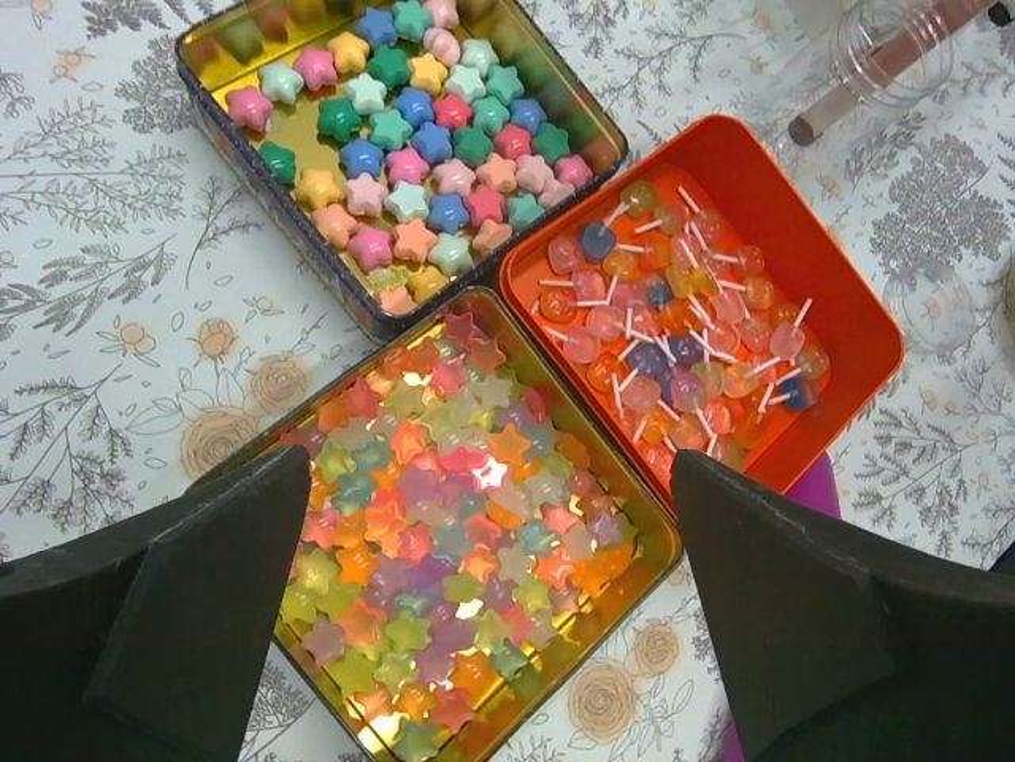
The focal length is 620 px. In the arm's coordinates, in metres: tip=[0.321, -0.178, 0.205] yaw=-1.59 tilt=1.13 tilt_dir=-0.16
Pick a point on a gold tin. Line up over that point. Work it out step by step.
Gold tin: pixel (505, 707)
Spot straight below the gripper: (398, 500)
Error right in the picture ≈ 0.054 m
Error up in the picture ≈ -0.097 m
Picture right, in the arm's axes = (cos(yaw), sin(yaw)) = (cos(-1.59), sin(-1.59)) = (-0.019, -1.000)
Picture up, in the arm's axes = (-sin(yaw), cos(yaw)) = (1.000, -0.019)
Move = error right · picture right + error up · picture up = 0.054 · (-0.019, -1.000) + (-0.097) · (1.000, -0.019) = (-0.098, -0.052) m
New position = tip + move = (0.321, -0.178) + (-0.098, -0.052) = (0.223, -0.230) m
Distance to move = √((-0.098)² + (-0.052)²) = 0.111 m
Lined up before the move (within 0.02 m)? 0.111 ≥ 0.02, so no
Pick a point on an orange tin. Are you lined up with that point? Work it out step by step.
Orange tin: pixel (717, 159)
Spot straight below the gripper: (398, 500)
Error right in the picture ≈ 0.181 m
Error up in the picture ≈ 0.206 m
Picture right, in the arm's axes = (cos(yaw), sin(yaw)) = (cos(-1.59), sin(-1.59)) = (-0.019, -1.000)
Picture up, in the arm's axes = (-sin(yaw), cos(yaw)) = (1.000, -0.019)
Move = error right · picture right + error up · picture up = 0.181 · (-0.019, -1.000) + 0.206 · (1.000, -0.019) = (0.203, -0.185) m
New position = tip + move = (0.321, -0.178) + (0.203, -0.185) = (0.524, -0.363) m
Distance to move = √(0.203² + (-0.185)²) = 0.275 m
Lined up (within 0.02 m)? 0.275 ≥ 0.02, so no
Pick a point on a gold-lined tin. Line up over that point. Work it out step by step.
Gold-lined tin: pixel (219, 56)
Spot straight below the gripper: (398, 500)
Error right in the picture ≈ -0.102 m
Error up in the picture ≈ 0.217 m
Picture right, in the arm's axes = (cos(yaw), sin(yaw)) = (cos(-1.59), sin(-1.59)) = (-0.019, -1.000)
Picture up, in the arm's axes = (-sin(yaw), cos(yaw)) = (1.000, -0.019)
Move = error right · picture right + error up · picture up = -0.102 · (-0.019, -1.000) + 0.217 · (1.000, -0.019) = (0.219, 0.098) m
New position = tip + move = (0.321, -0.178) + (0.219, 0.098) = (0.540, -0.080) m
Distance to move = √(0.219² + 0.098²) = 0.240 m
Lined up before the move (within 0.02 m)? 0.240 ≥ 0.02, so no
